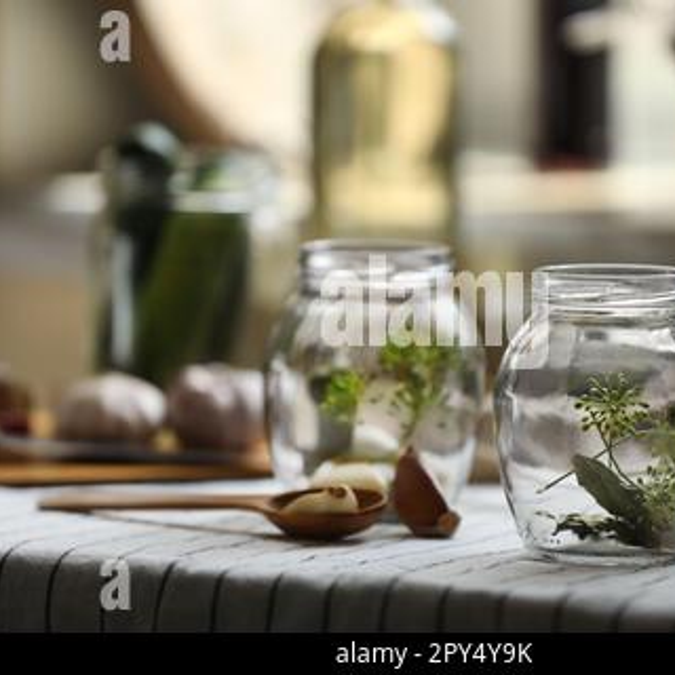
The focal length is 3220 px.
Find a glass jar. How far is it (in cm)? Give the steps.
Location: (610, 416)
Endpoints: (610, 562), (612, 266)
Apparent span = sqrt((612 - 610)**2 + (562 - 266)**2) = 296 px
Real span ~ 12.2 cm
Depth = focal length * real span / apparent span = 3220 * 12.2 / 296 = 132.7 cm
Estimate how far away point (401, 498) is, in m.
1.403
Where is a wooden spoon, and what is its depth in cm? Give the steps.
Location: (237, 500)
Endpoints: (43, 500), (376, 517)
Apparent span = sqrt((376 - 43)**2 + (517 - 500)**2) = 333 px
Real span ~ 14.3 cm
Depth = focal length * real span / apparent span = 3220 * 14.3 / 333 = 138.3 cm
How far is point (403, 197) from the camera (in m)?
1.969
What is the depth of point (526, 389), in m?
1.339
